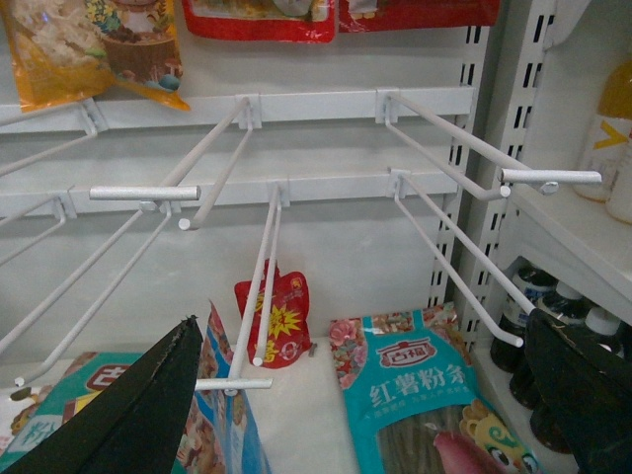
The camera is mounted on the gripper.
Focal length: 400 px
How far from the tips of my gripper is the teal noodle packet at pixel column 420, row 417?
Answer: approx. 0.410 m
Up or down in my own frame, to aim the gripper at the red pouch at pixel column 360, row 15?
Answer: up
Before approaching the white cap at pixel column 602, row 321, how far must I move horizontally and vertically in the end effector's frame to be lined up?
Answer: 0.294 m right; 0.217 m down
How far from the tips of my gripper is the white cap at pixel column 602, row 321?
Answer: approx. 0.442 m
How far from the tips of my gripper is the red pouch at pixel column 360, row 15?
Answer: approx. 0.380 m
